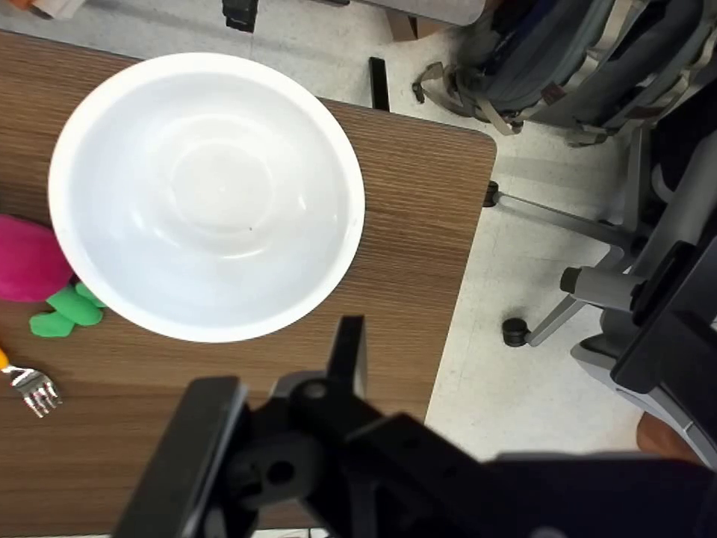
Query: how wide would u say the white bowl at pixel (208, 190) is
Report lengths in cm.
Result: Approximately 20.4 cm.
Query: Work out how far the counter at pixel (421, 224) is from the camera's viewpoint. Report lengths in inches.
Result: Roughly 19.5 in.
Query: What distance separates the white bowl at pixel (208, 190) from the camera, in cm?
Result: Its depth is about 43.9 cm.
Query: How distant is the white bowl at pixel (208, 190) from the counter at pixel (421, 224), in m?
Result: 0.182 m
